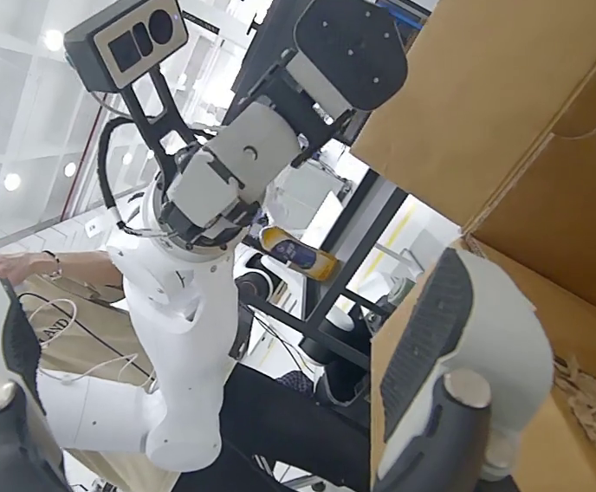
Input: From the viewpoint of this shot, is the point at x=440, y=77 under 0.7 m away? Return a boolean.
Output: true
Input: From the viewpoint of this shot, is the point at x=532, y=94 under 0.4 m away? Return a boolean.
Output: true
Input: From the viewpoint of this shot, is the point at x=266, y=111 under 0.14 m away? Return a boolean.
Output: false
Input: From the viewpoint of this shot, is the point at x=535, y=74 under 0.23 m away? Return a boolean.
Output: false
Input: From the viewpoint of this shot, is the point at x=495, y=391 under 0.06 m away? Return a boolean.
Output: false
